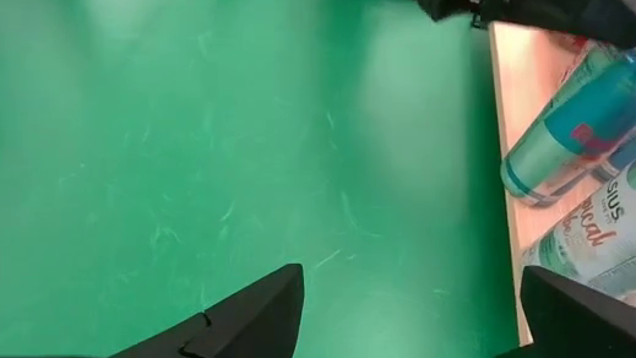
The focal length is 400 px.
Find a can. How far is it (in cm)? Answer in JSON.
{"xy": [621, 83], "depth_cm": 20.8}
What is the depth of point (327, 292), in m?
0.294
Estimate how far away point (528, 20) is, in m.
0.211
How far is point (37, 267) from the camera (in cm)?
26.3
